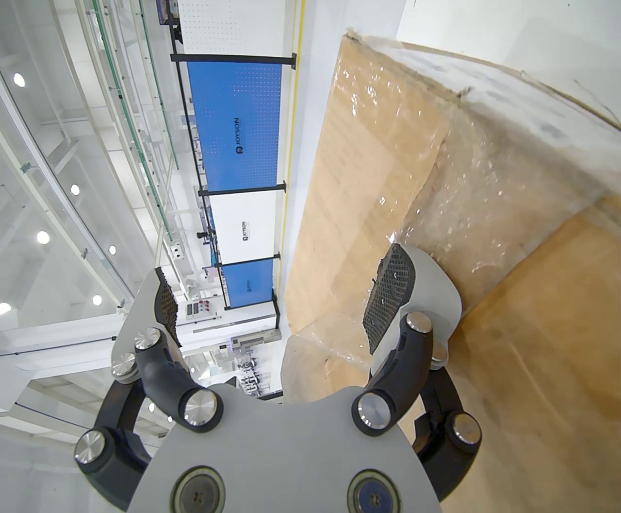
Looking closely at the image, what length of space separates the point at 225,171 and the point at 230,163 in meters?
0.121

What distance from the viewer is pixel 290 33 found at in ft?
6.952

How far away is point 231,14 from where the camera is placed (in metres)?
1.891

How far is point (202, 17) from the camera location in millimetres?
1848

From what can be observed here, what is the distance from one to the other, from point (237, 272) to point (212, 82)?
2867 mm

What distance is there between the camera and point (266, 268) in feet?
14.402

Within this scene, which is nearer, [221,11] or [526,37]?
[526,37]

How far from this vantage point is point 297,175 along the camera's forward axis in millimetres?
2737

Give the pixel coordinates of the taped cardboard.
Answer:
(368, 170)

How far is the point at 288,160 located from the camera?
2.991 m

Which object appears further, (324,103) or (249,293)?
(249,293)

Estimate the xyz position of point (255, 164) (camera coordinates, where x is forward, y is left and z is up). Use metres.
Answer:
(2.919, 0.543, 1.100)

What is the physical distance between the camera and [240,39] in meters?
2.039

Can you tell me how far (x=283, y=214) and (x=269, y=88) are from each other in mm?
1654

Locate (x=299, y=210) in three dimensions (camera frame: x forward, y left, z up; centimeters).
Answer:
(282.9, -0.6, 50.1)

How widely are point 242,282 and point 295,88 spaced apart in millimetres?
3287

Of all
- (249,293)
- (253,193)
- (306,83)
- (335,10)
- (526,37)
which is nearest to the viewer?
(526,37)

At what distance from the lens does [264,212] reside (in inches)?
136.47
